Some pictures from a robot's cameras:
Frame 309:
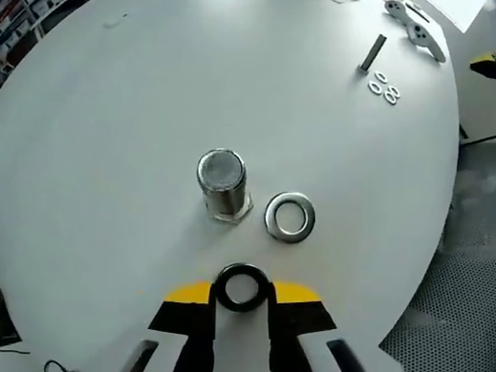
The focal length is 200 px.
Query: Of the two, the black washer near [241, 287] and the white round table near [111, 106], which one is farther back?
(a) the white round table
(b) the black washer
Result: a
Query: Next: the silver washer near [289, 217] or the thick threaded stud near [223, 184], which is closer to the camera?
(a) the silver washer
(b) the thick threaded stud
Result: b
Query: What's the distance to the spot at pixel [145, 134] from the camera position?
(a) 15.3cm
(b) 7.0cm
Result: a
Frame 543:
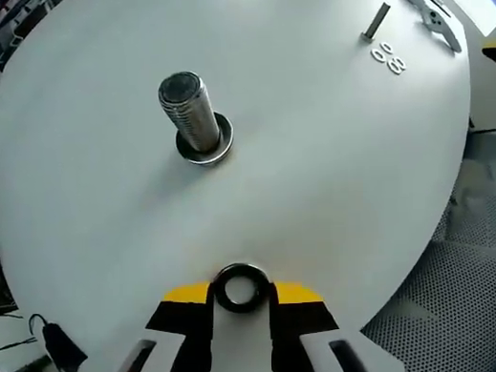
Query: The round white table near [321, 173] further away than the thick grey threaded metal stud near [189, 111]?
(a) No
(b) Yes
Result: b
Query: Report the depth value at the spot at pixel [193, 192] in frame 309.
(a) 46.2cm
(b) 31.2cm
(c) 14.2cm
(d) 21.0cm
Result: c
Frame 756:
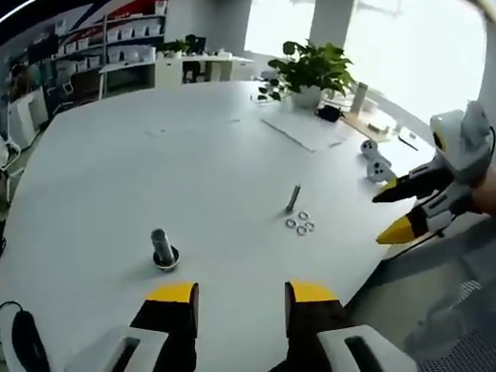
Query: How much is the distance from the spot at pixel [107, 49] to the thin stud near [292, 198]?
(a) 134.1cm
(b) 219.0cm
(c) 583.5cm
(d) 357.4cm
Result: c
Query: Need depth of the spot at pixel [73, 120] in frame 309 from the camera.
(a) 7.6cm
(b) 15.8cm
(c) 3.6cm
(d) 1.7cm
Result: b
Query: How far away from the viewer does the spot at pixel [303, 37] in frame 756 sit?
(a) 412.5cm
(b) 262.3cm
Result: b
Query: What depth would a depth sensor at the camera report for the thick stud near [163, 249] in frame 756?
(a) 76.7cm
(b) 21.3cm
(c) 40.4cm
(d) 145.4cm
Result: b
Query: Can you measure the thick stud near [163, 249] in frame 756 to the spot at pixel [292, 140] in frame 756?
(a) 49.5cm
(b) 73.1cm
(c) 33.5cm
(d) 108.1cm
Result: a
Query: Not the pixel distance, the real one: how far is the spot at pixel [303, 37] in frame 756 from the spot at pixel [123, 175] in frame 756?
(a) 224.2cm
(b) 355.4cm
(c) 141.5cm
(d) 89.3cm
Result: b
